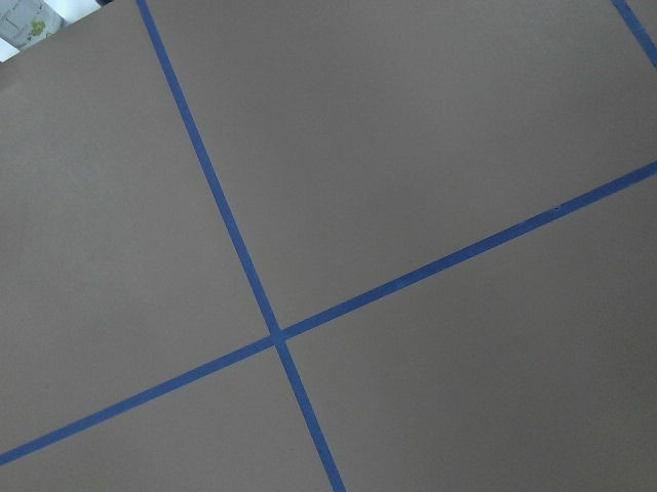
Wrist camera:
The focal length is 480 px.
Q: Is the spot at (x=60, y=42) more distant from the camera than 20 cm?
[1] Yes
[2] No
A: [1] Yes
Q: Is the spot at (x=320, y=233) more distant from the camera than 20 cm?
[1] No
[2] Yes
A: [2] Yes
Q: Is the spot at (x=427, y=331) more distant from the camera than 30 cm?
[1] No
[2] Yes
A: [2] Yes
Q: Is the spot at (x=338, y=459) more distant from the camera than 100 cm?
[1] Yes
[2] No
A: [2] No
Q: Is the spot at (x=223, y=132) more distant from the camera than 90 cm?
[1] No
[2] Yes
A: [1] No
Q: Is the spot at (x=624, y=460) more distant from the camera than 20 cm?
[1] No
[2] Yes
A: [2] Yes
